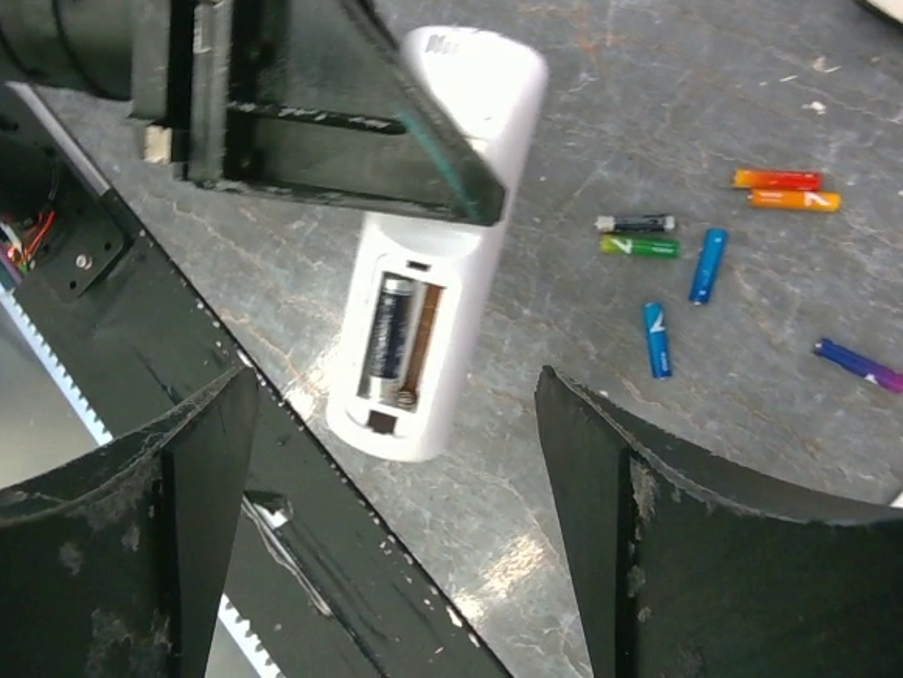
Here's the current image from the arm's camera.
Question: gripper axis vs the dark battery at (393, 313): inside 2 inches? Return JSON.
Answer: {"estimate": true}

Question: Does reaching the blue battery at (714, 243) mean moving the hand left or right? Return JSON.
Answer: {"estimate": "right"}

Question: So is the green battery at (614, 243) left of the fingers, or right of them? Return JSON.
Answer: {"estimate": "right"}

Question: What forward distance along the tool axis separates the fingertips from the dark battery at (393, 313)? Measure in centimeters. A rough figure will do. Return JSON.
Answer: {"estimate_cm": 4}

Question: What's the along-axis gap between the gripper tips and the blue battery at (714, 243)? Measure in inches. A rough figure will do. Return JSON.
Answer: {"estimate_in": 6}

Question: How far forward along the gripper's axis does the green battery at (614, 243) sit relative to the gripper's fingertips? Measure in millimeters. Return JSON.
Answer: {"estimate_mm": 168}

